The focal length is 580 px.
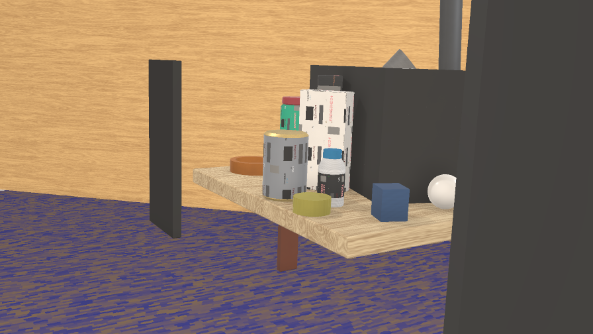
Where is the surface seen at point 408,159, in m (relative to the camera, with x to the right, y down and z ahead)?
(0.183, -0.012, 0.954)

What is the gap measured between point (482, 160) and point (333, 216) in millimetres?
332

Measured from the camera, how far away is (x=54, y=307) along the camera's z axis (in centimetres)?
269.5

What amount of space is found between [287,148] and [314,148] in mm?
111

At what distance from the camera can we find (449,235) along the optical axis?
868 mm

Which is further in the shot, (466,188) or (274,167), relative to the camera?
(274,167)

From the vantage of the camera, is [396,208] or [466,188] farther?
[396,208]

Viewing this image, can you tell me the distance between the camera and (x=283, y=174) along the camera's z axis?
0.94m

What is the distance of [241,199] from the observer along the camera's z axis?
1.02 m

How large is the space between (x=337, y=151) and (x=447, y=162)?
197mm

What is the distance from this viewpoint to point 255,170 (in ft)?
3.79

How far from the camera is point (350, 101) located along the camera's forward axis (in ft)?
3.31

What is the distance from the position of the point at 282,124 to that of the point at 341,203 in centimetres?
33.3

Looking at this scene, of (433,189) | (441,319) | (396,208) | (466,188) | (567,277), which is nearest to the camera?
(466,188)

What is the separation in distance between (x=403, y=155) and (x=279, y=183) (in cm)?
20.7

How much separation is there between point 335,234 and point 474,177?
0.859ft

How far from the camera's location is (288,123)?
3.932ft

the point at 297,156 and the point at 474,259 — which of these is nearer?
the point at 474,259

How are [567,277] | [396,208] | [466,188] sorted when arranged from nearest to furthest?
[466,188]
[567,277]
[396,208]

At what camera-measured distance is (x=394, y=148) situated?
94.3cm

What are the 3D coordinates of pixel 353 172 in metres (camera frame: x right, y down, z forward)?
(0.103, 0.010, 1.051)

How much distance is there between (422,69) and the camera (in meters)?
0.93

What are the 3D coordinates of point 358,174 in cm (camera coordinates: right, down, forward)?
(10.9, 1.3, 103.0)
